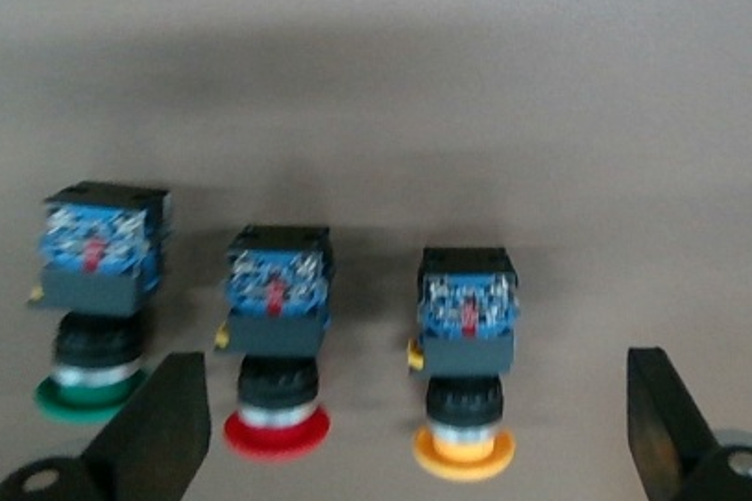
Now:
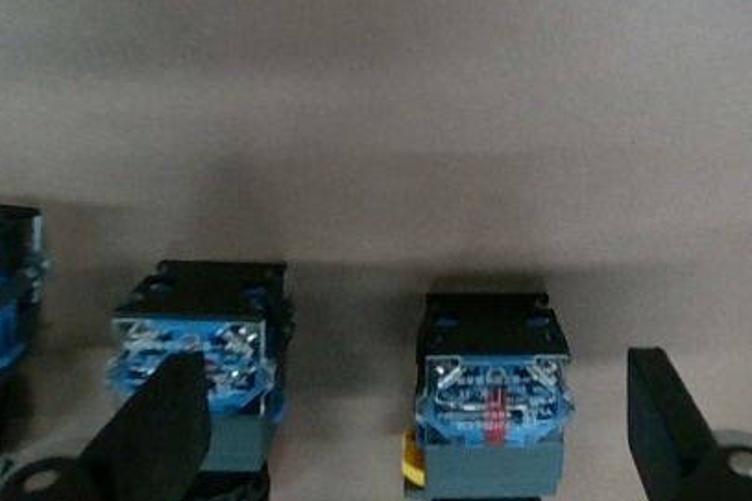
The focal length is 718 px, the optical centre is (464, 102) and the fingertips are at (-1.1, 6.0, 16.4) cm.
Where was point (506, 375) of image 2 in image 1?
[475, 290]
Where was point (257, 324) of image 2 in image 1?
[317, 255]
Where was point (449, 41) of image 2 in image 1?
[446, 80]
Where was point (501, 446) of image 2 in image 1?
[473, 339]
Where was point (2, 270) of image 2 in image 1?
[153, 224]
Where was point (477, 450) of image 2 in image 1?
[457, 341]
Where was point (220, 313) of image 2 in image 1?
[294, 248]
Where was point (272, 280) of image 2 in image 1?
[322, 236]
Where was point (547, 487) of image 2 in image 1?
[503, 368]
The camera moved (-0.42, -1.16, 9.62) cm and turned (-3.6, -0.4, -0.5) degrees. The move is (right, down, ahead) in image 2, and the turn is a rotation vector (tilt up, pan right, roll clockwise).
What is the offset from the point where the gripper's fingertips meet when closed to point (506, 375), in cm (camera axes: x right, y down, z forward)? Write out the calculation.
In image 1: (475, 290)
Lens distortion: small
Without the rotation = (475, 290) rotated by (3.6, 0.4, 0.5) degrees = (478, 243)
Disparity in y = 243 - 375 = -132 px
Pixels from centre = 243 - 102 = 141 px
Depth = (focal length · move down - pixels from centre · move ahead) / disparity = (718 · (-1.16) - 141 · 9.62) / (-132) = (-832.88 - 1356.42) / (-132) = -2189.3 / (-132) = 16.6 cm
Right of the camera = (x - centre x) · depth / focal length = (506 - 464) · 16.6 / 718 = 1.0 cm
Down from the camera = (y - centre y) · depth / focal length = (375 - 102) · 16.6 / 718 = 6.3 cm
Offset = (right, down, depth) - fingertips = (1.0, 6.3, 16.6) - (-1.1, 6.0, 16.4) = (2.1, 0.3, 0.2) cm
If I closed now, would that point be between the fingertips? maybe
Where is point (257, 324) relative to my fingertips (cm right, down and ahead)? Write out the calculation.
In image 1: (317, 255)
Lens distortion: small
Without the rotation = (317, 255) rotated by (3.6, 0.4, 0.5) degrees = (323, 207)
Disparity in y = 207 - 324 = -117 px
Pixels from centre = 207 - 102 = 105 px
Depth = (focal length · move down - pixels from centre · move ahead) / disparity = (718 · (-1.16) - 105 · 9.62) / (-117) = (-832.88 - 1010.1) / (-117) = -1842.98 / (-117) = 15.8 cm
Right of the camera = (x - centre x) · depth / focal length = (257 - 464) · 15.8 / 718 = -4.6 cm
Down from the camera = (y - centre y) · depth / focal length = (324 - 102) · 15.8 / 718 = 4.9 cm
Offset = (right, down, depth) - fingertips = (-4.6, 4.9, 15.8) - (-1.1, 6.0, 16.4) = (-3.5, -1.1, -0.6) cm
If I closed now, would that point be between the fingertips? maybe
